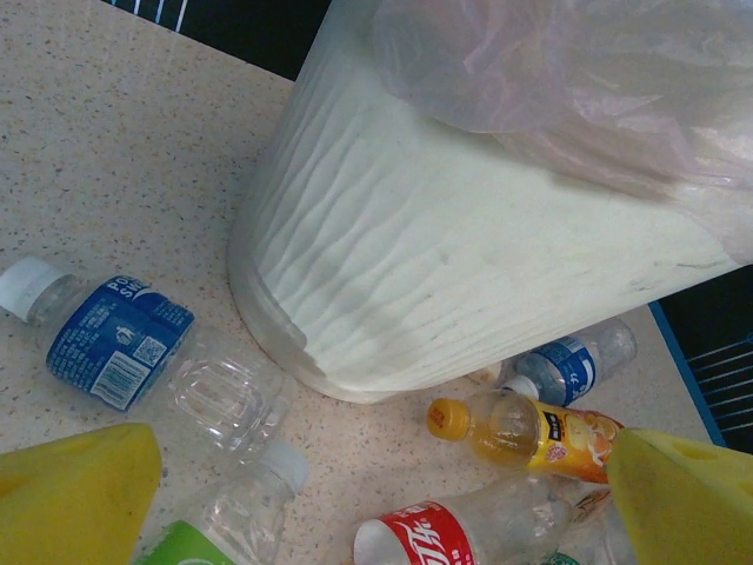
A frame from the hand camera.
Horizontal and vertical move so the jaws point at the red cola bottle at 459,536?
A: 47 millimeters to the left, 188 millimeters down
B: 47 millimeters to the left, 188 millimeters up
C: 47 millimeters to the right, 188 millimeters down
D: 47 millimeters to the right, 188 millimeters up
C

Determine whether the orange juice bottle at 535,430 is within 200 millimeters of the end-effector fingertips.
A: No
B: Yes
A

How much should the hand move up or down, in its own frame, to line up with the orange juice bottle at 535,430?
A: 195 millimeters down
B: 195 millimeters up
A

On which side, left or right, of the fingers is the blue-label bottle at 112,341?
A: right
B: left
B

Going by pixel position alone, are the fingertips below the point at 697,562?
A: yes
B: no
B

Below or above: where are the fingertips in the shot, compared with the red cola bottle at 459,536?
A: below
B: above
B

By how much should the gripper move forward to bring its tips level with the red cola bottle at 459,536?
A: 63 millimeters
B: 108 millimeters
B

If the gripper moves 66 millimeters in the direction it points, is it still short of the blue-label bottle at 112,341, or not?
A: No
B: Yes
B

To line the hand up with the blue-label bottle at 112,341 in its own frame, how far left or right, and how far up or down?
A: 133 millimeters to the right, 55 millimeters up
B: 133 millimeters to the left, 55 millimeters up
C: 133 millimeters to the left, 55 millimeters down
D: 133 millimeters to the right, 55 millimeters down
C

